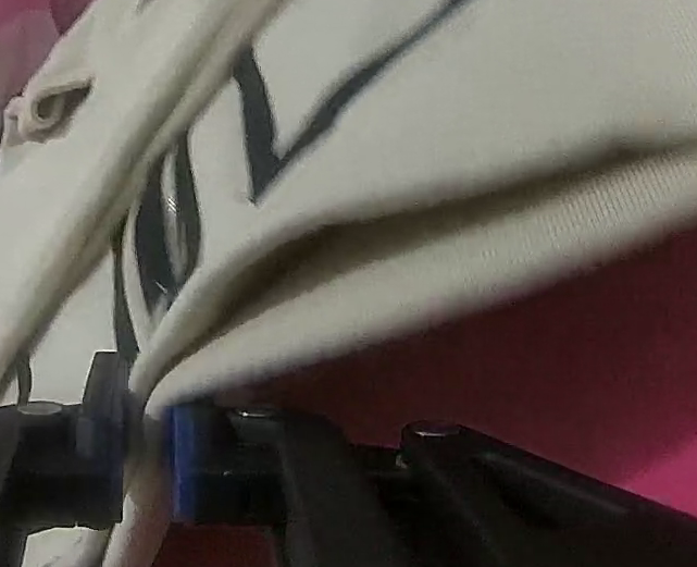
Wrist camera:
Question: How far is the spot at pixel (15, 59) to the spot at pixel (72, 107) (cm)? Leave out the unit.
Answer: 12.7

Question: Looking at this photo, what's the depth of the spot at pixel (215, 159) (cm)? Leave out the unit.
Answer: 31.6

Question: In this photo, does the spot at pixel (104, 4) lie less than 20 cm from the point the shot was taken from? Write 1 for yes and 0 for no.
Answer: 0

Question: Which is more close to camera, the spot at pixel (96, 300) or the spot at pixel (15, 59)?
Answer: spot at pixel (96, 300)

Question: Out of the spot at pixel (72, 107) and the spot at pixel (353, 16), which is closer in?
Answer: spot at pixel (353, 16)

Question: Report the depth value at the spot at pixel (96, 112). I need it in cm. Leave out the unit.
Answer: 45.6

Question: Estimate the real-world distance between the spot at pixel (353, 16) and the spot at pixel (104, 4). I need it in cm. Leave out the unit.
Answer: 29.0

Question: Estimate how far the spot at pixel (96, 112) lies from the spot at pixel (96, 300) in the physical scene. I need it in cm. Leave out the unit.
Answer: 14.1

